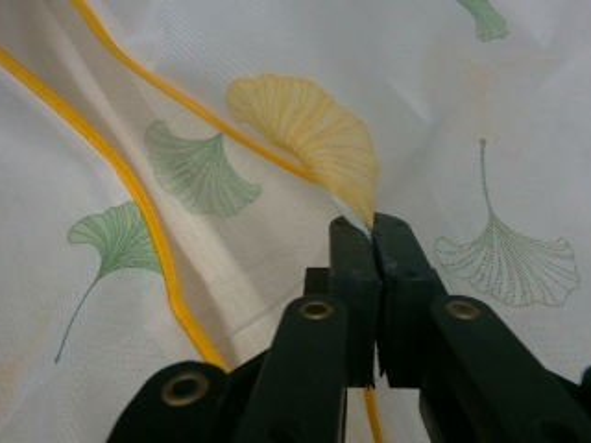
From this vantage point, how far off is pixel (198, 237) (inches)? No need to be exact. -> around 6 inches
Check whether the distance from the camera to pixel (95, 408) exceeds 2 inches. -> yes
Let me know the depth of pixel (398, 303). Answer in inches. No need to be exact. -> around 3 inches
Give the depth of the white fabric seen at (538, 120) relative to the camera. Answer in inches. No need to be exact. -> around 6 inches
Need to know if pixel (233, 285) is further from the camera than pixel (218, 21). -> no
Estimate how far from the lens pixel (100, 170) is. Answer in inches. No need to be exact. -> around 6 inches
What's the depth to pixel (525, 287) (inches)? No need to be exact. -> around 6 inches
